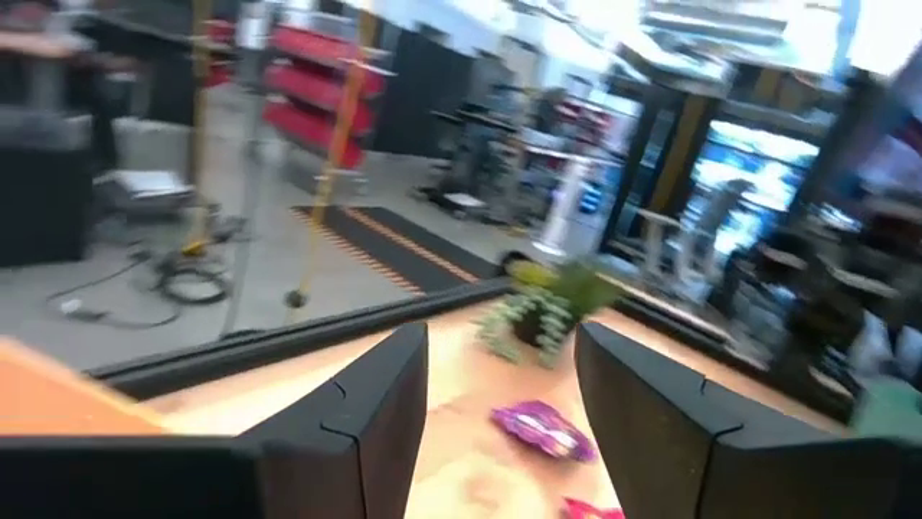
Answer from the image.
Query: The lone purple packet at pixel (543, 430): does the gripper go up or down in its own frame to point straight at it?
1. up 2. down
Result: 2. down
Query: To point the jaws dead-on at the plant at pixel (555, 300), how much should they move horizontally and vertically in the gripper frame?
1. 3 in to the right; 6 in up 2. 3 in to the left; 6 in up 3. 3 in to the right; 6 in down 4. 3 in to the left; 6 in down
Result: 3. 3 in to the right; 6 in down
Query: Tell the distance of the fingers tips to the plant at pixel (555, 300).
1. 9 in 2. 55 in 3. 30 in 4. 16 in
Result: 4. 16 in
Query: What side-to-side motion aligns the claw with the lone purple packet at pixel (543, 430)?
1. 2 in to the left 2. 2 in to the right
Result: 2. 2 in to the right
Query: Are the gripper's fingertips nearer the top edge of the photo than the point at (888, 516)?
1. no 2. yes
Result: 2. yes
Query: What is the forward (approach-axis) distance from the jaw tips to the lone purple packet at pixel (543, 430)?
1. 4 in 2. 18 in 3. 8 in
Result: 3. 8 in
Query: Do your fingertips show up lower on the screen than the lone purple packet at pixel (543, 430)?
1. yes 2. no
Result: 2. no
